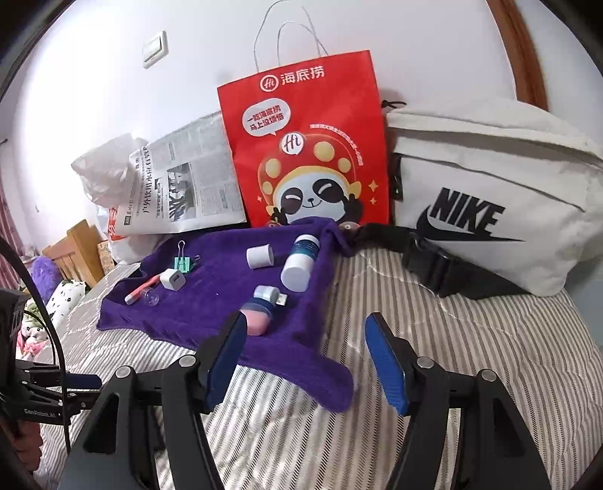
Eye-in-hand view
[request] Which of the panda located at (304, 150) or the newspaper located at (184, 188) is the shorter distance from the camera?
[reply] That's the panda.
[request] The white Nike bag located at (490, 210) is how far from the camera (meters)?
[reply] The white Nike bag located at (490, 210) sits about 0.180 m away.
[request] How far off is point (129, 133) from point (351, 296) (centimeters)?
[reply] Roughly 65.0 cm in a straight line.
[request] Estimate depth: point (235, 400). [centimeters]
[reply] 15.6 cm from the camera.
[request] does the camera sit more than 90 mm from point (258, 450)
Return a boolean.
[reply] True
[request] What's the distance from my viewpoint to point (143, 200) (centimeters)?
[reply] Its depth is about 36.5 cm.
